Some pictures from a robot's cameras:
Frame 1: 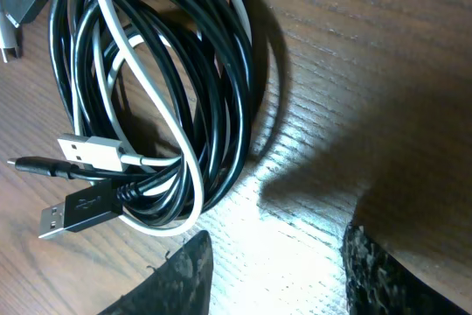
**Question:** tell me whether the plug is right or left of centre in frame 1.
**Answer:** left

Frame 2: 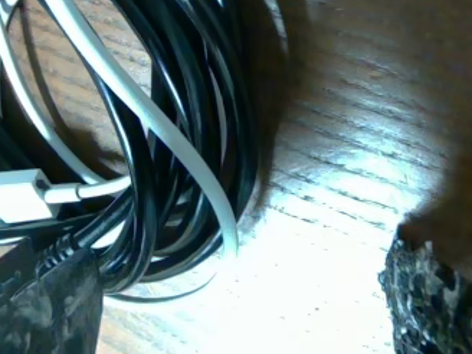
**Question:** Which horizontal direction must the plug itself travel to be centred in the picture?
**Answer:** right

